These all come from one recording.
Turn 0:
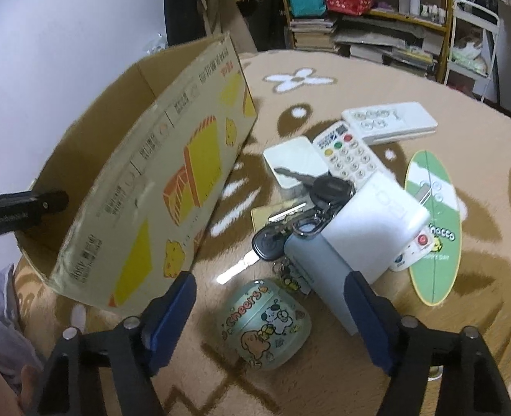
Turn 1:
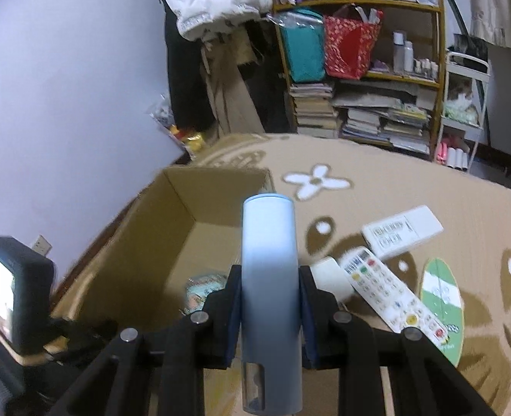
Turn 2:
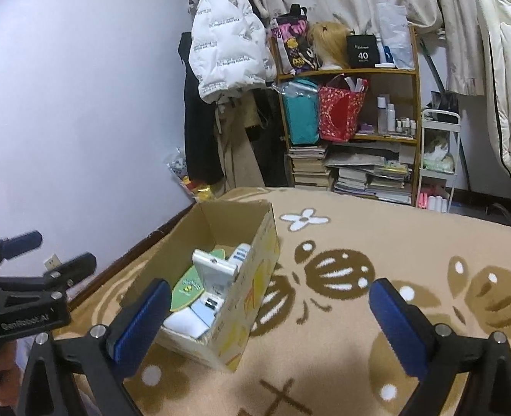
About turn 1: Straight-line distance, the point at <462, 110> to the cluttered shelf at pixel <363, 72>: 44.2 cm.
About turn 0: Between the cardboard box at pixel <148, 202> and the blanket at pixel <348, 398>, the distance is 18.2 cm.
